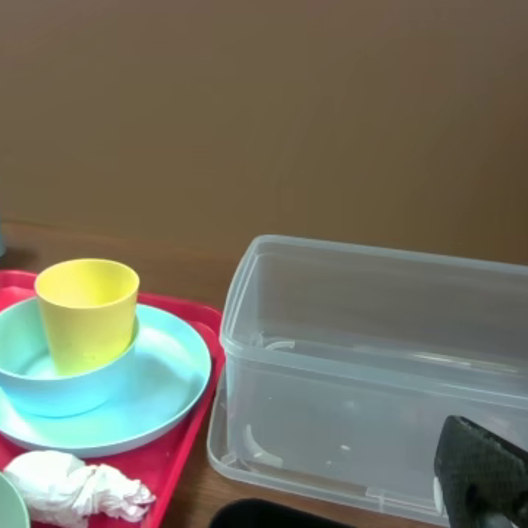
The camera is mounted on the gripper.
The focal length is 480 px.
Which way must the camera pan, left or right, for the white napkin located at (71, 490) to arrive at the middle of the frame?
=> left
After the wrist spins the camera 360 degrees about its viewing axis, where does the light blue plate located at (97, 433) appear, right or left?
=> left
